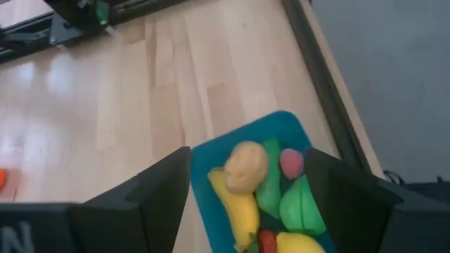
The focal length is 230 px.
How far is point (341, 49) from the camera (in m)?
1.258
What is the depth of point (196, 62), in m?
0.359
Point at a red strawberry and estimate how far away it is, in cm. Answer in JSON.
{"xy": [268, 236], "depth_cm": 23.3}
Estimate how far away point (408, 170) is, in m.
0.987
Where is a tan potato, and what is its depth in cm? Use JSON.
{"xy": [246, 165], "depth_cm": 22.7}
